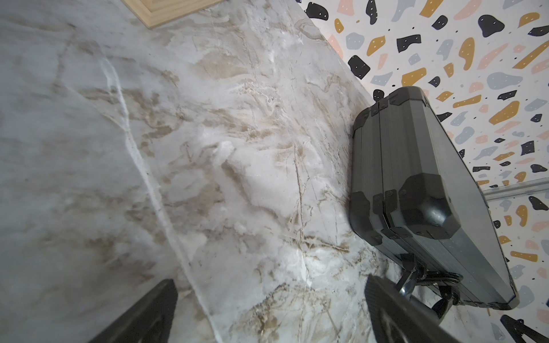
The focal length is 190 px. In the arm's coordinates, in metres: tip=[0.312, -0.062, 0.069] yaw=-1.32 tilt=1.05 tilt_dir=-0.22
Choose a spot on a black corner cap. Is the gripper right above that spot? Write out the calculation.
Black corner cap: pixel (431, 220)
Where the gripper would land: (221, 282)
Offset right in the image ≈ 0.166 m
Offset up in the image ≈ 0.046 m
Image right, in the arm's axes = (cos(yaw), sin(yaw)) = (cos(-1.32), sin(-1.32)) = (0.248, -0.969)
Image up, in the arm's axes = (-sin(yaw), cos(yaw)) = (0.969, 0.248)
Move = offset right * image right + offset up * image up = 0.166 * (0.248, -0.969) + 0.046 * (0.969, 0.248) = (0.086, -0.149) m
Target = tip + move = (0.312, -0.062) + (0.086, -0.149) = (0.398, -0.211) m
Length of the move = sqrt(0.086^2 + (-0.149)^2) = 0.172 m
Lined up (within 0.02 m)? 0.172 >= 0.02, so no
